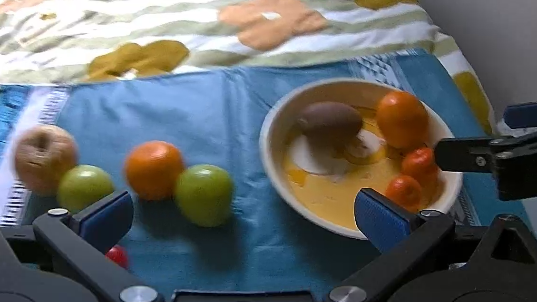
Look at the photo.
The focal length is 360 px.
Someone sharing the camera's viewpoint is told to glance toward the bowl at pixel [359, 93]. With 12 o'clock straight ahead, should they glance nearer 9 o'clock or 3 o'clock?
3 o'clock
To blur out the orange fruit at pixel [153, 164] for privacy, which half of the image should I blur, right or left?
left
